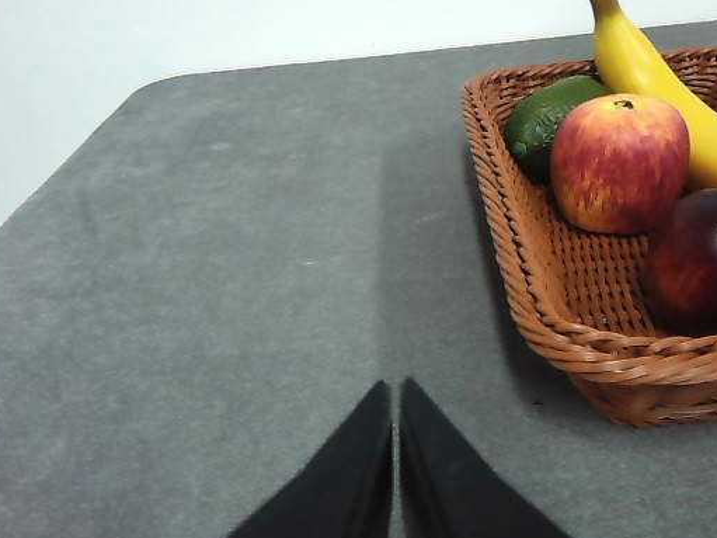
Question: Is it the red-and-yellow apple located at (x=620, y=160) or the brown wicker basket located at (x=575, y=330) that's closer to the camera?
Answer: brown wicker basket

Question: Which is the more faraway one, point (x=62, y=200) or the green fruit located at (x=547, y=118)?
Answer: point (x=62, y=200)

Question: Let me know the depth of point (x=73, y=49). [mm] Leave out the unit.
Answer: 704

